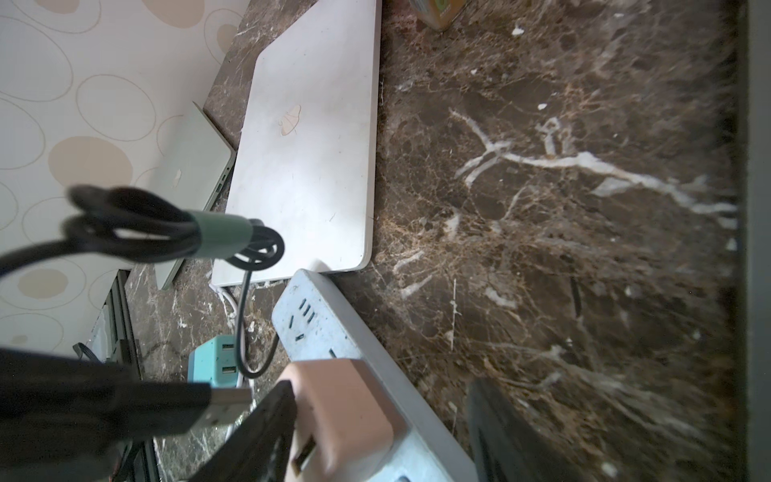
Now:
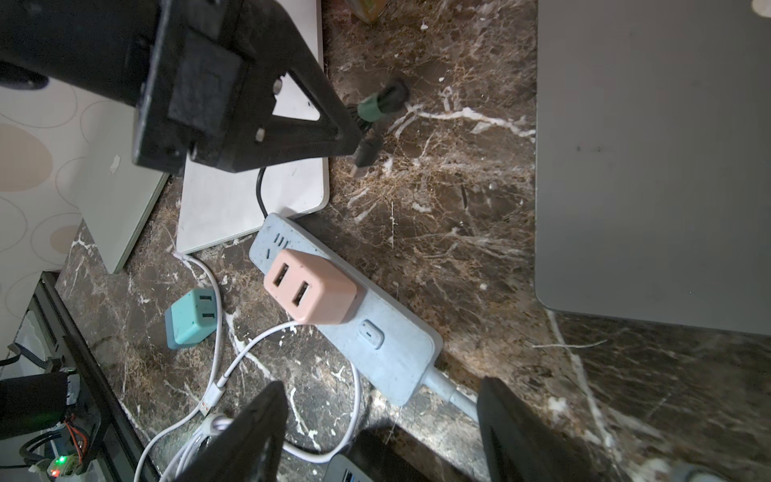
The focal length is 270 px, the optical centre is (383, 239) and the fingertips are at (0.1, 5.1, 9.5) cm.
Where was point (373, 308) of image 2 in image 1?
[417, 462]
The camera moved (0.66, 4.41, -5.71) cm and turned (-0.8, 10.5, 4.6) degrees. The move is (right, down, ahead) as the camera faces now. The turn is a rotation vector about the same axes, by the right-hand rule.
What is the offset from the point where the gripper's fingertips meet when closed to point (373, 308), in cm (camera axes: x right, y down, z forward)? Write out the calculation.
In image 1: (417, 462)
Lens distortion: small
Corrected for the turn = (417, 462) rotated by (0.8, -10.5, -4.6) degrees = (384, 452)
Shift in y = 452 - 308 = 144 px
Pixels from centre = 452 - 239 = 213 px
Depth = (focal length * move down - pixels from centre * move ahead) / shift = (270 * 4.41 - 213 * (-5.71)) / 144 = (1190.7 - (-1216.23)) / 144 = 2406.93 / 144 = 16.7 cm
Right of the camera ≈ -0.6 cm
Down from the camera ≈ 4.0 cm
Offset = (right, down, depth) - fingertips = (-0.6, 4.0, 16.7) - (0.1, 5.1, 9.5) = (-0.7, -1.1, 7.2) cm
If I closed now, would that point be between the fingertips? no
